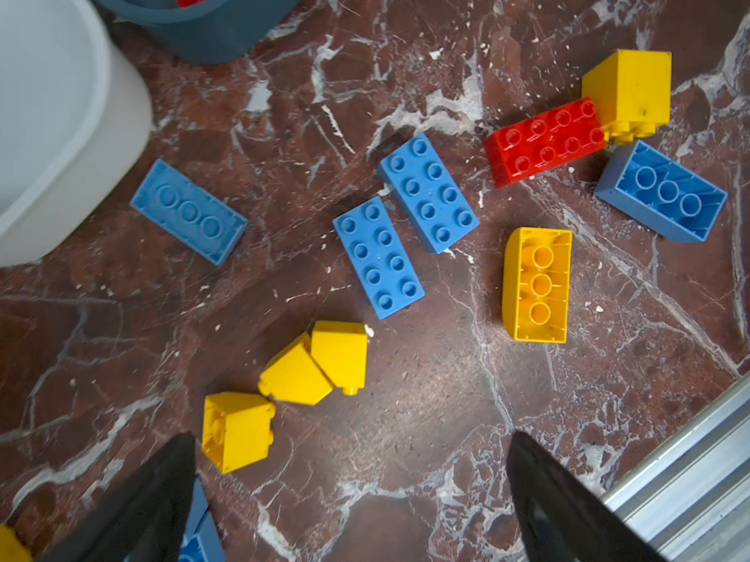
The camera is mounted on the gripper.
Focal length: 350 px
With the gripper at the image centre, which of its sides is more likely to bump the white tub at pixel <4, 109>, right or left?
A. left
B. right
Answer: A
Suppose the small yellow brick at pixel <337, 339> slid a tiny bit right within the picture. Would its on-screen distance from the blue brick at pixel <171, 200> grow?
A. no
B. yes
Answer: B
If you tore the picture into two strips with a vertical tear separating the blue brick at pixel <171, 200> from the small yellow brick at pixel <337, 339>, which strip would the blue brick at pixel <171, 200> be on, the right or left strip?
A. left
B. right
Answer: A
